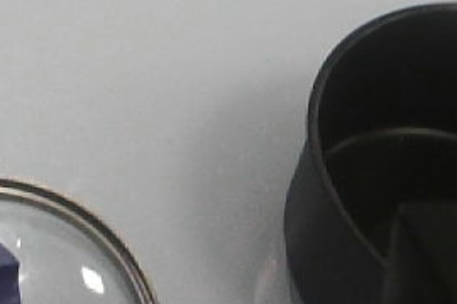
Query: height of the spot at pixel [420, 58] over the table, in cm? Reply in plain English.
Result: Relative to the table, the height of the spot at pixel [420, 58] is 6.2 centimetres.
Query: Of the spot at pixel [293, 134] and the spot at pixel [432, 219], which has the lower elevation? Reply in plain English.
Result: The one that's lower is the spot at pixel [293, 134].
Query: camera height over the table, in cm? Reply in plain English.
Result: The camera is 35.3 centimetres above the table.
